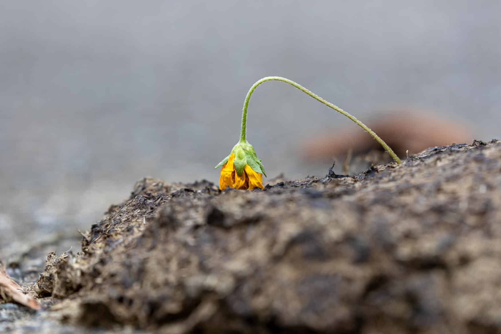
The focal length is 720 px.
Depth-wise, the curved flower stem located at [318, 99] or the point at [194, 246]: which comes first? The point at [194, 246].
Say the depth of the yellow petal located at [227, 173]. 19.3 cm.
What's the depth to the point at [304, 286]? 13.2 cm.
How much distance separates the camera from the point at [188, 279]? 13.9 cm.
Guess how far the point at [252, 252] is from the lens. 13.8 cm.
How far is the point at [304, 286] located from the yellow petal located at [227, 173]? 6.6 cm.
